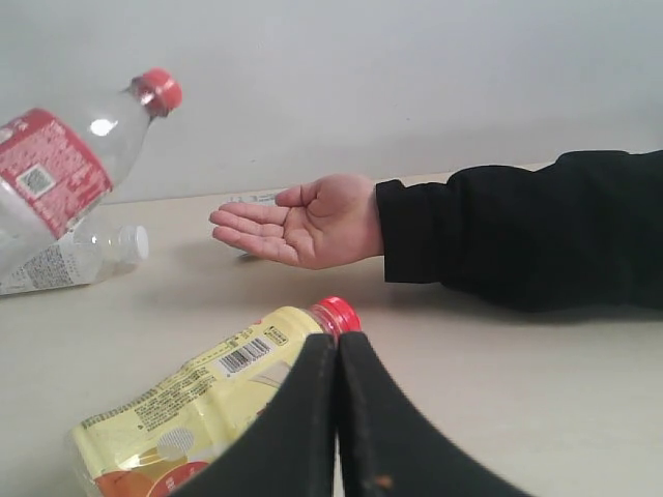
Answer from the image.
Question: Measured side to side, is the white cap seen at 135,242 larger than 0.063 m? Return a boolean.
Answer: false

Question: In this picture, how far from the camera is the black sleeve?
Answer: 0.355 m

